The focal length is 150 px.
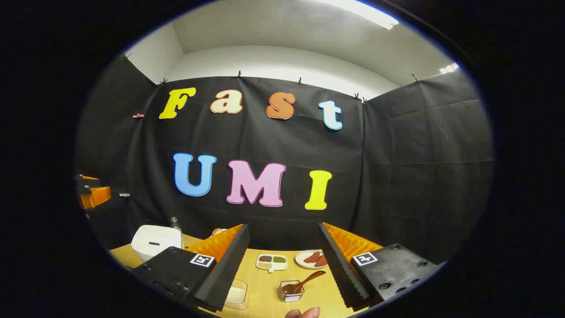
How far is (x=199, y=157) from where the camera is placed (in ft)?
2.736

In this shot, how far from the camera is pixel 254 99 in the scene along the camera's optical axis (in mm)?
956

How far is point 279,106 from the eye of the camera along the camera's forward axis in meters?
0.967

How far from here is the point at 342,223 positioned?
0.897m

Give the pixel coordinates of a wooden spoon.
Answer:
(309,279)

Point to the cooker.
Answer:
[154, 242]

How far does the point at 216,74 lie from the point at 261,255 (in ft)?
5.256

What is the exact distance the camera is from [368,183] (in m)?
0.902

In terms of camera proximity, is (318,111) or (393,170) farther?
(318,111)

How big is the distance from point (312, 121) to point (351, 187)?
618 millimetres

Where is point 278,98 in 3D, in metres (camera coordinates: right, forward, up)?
(-0.035, 0.978, 0.549)

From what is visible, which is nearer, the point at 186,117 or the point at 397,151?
the point at 397,151

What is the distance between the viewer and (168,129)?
2.503ft

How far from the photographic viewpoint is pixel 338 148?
986 mm

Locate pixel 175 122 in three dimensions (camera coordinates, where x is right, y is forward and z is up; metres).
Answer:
(-0.805, 0.788, 0.334)

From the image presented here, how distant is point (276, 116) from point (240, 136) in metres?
0.295

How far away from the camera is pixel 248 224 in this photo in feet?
2.690

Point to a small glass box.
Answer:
[289, 291]

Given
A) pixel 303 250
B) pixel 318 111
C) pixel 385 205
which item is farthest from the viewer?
pixel 318 111

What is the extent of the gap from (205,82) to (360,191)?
1.612 meters

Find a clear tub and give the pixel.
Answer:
(236, 295)
